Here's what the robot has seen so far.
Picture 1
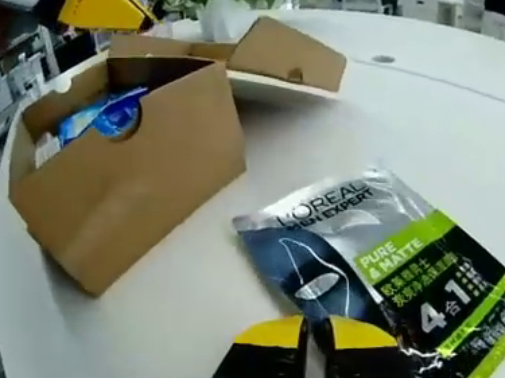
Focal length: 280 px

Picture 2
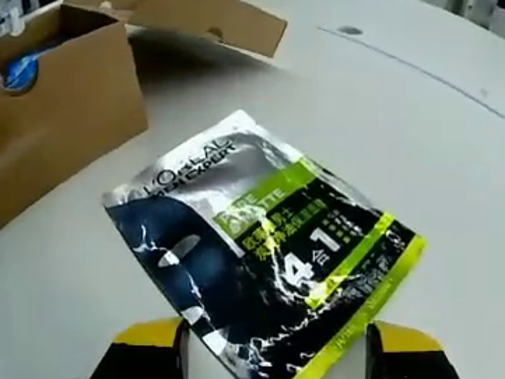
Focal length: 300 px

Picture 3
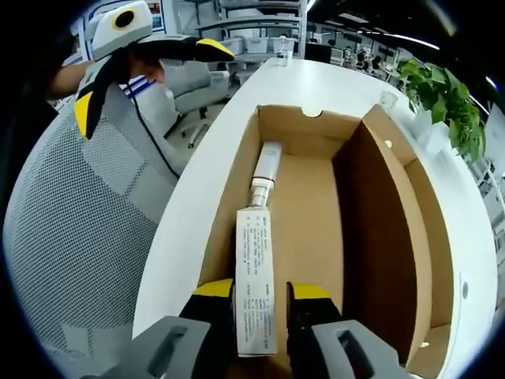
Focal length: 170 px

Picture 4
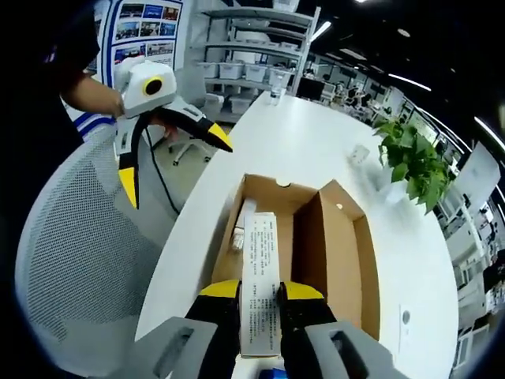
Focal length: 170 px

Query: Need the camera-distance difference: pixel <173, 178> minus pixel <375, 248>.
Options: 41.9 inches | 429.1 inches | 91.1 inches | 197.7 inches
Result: 41.9 inches
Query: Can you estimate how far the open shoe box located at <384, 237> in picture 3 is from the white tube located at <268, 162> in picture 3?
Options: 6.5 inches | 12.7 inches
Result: 6.5 inches
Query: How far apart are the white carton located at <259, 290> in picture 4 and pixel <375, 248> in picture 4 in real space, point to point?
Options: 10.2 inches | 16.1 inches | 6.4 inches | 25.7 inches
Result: 16.1 inches
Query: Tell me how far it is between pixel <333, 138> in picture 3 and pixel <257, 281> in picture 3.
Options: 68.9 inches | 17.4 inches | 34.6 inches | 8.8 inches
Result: 8.8 inches
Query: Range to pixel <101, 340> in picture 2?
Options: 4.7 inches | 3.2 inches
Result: 4.7 inches
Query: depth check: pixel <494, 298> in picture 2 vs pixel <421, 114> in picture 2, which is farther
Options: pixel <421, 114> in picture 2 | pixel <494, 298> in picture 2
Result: pixel <421, 114> in picture 2
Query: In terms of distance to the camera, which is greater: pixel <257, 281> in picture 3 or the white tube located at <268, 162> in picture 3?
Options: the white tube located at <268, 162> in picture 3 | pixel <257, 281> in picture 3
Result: the white tube located at <268, 162> in picture 3
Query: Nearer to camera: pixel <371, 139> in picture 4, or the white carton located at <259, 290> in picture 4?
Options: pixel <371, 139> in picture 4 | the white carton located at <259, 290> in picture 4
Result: the white carton located at <259, 290> in picture 4
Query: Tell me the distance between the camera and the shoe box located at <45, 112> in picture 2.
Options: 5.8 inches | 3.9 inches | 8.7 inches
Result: 5.8 inches
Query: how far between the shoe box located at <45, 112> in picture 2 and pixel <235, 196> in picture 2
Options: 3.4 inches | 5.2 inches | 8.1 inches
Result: 5.2 inches
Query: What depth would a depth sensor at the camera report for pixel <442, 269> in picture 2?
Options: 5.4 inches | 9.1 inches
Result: 5.4 inches
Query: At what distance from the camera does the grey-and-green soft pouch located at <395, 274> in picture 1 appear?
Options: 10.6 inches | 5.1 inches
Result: 5.1 inches
